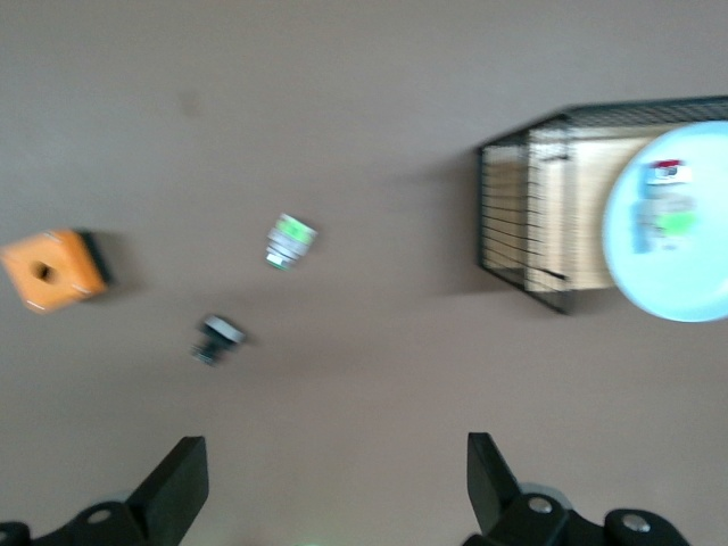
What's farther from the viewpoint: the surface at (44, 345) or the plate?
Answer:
the surface at (44, 345)
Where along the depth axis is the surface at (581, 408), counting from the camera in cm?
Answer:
63.1cm
